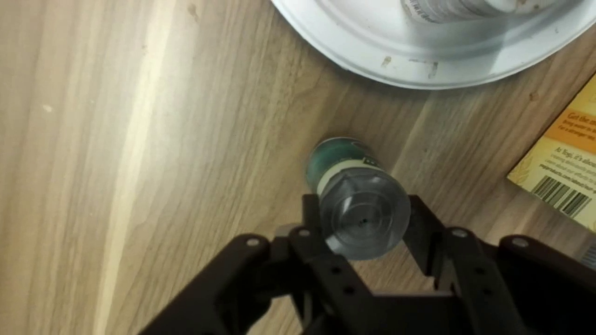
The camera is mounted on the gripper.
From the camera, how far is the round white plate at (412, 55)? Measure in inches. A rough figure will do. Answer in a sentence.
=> The round white plate at (412, 55) has a depth from the camera of 7 inches.
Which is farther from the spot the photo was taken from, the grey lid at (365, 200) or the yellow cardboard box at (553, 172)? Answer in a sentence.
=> Between the grey lid at (365, 200) and the yellow cardboard box at (553, 172), the greater distance from the camera belongs to the yellow cardboard box.
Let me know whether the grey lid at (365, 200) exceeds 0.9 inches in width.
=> yes
